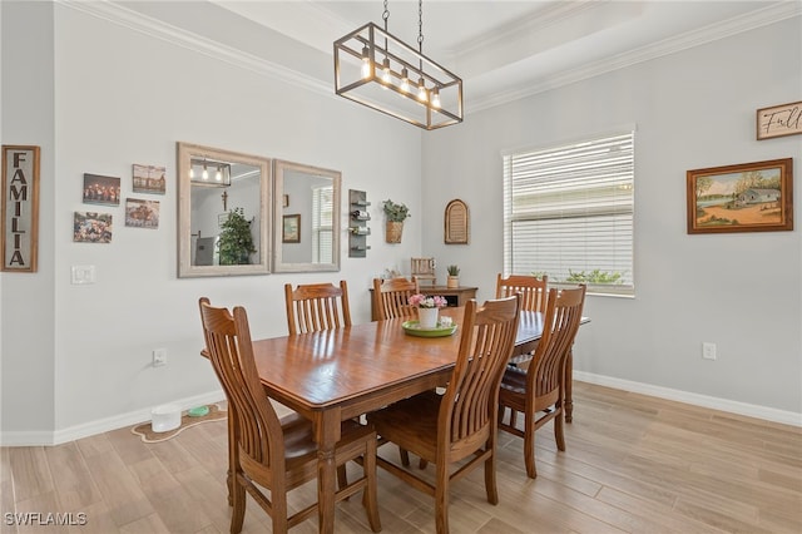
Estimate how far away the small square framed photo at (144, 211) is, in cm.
286.3
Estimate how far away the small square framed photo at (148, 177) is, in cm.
289.5
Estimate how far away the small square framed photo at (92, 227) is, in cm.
266.2
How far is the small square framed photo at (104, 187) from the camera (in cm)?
268.9
